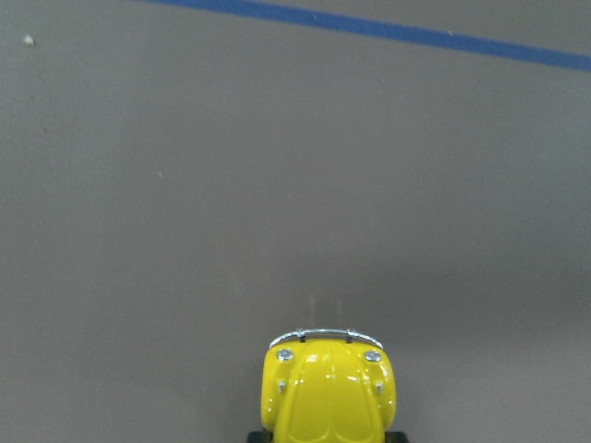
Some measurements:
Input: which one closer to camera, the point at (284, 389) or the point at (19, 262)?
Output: The point at (284, 389)
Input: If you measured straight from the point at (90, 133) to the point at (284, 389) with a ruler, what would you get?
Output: 14.3 cm
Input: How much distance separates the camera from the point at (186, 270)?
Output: 18.6 cm
